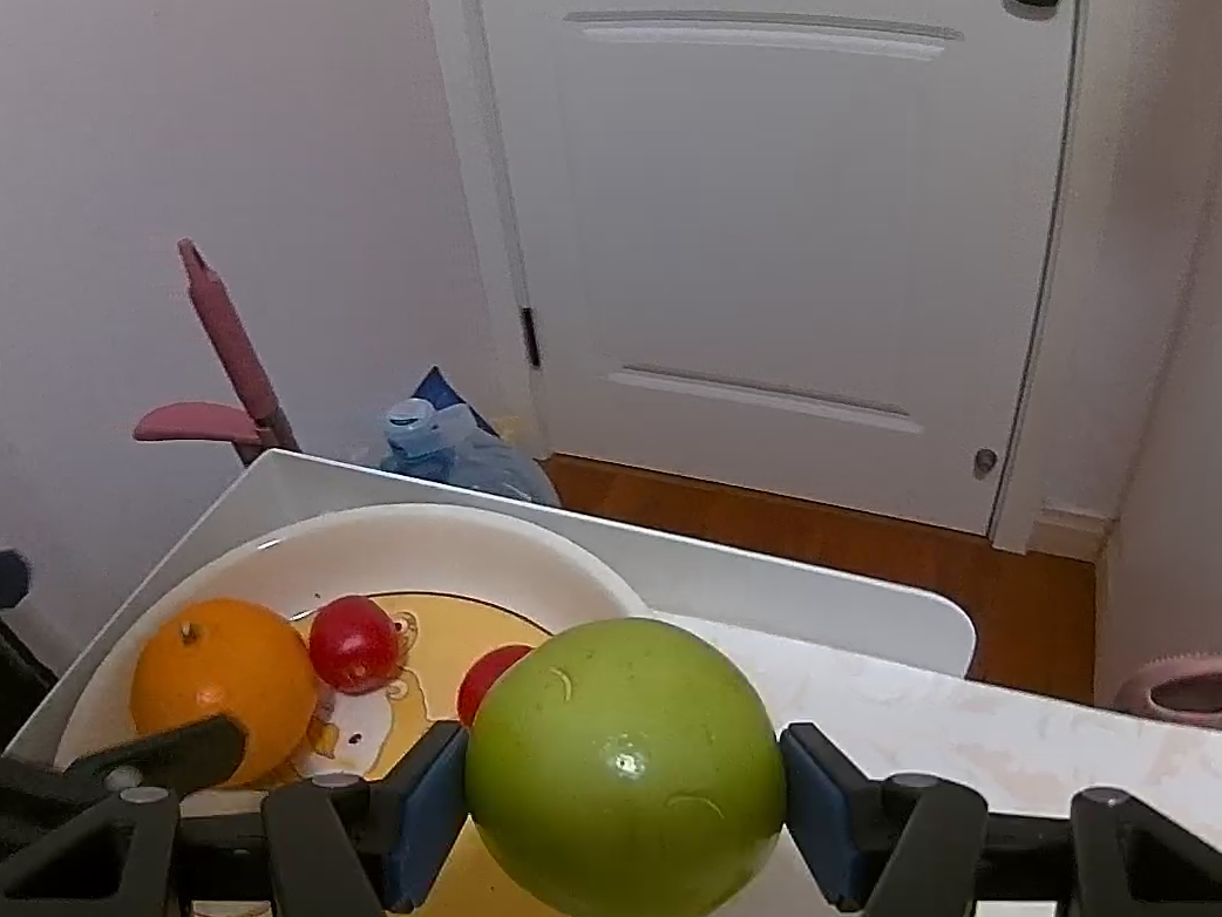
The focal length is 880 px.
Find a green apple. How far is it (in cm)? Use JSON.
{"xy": [625, 774], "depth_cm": 11.5}
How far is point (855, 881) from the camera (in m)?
0.099
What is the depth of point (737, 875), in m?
0.120
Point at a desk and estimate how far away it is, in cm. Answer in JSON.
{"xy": [1135, 762], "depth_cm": 23.5}
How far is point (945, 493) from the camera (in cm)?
128.3
